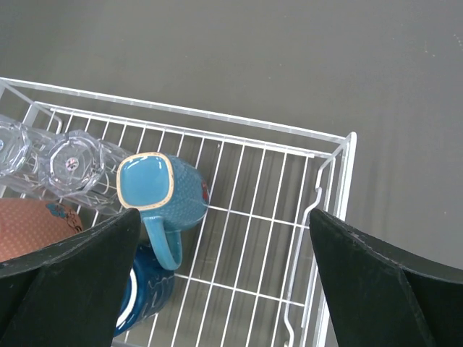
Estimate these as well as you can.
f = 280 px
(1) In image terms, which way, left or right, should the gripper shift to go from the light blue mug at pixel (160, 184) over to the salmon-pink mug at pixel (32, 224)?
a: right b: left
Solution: b
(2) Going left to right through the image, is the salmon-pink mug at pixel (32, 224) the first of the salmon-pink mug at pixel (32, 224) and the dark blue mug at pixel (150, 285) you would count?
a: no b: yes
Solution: b
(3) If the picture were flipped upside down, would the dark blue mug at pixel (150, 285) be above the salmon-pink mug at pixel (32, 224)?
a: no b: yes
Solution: b
